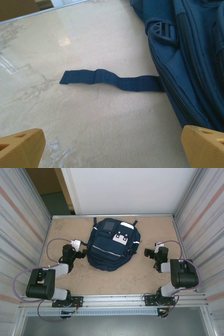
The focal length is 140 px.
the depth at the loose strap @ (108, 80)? around 186 millimetres
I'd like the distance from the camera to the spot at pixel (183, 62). around 152 millimetres
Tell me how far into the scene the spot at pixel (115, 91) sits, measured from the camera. around 188 millimetres
